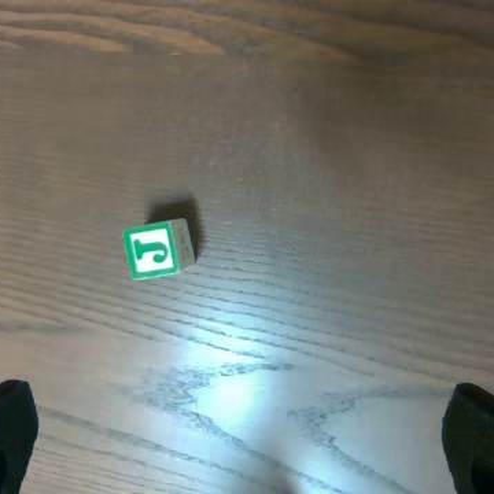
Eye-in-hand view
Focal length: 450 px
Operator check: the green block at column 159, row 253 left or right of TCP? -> left
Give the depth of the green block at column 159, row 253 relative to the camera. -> 24.7 cm
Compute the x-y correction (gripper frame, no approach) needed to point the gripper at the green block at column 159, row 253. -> left: 4.1 cm, down: 3.9 cm
